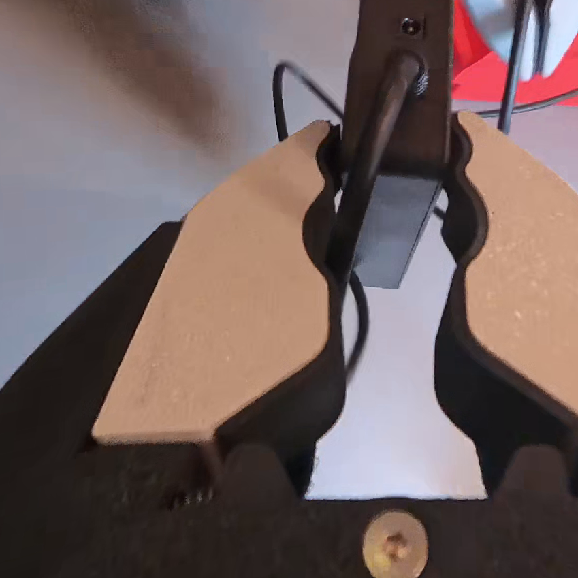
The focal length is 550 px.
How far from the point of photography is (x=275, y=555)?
0.057 m

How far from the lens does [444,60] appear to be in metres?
0.102

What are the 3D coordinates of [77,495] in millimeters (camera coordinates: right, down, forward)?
(-20, 19, 69)

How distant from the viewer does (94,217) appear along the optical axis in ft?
1.005

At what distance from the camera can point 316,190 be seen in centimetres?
10.1

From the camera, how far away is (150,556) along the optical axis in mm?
59

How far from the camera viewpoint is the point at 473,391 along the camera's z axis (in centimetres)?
7.2

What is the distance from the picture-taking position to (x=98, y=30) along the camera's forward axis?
0.330m

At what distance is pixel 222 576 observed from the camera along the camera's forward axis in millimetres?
57

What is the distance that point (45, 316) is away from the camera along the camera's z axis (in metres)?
0.291

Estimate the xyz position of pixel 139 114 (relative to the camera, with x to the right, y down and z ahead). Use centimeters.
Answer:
(-8.4, -10.5, 32.4)
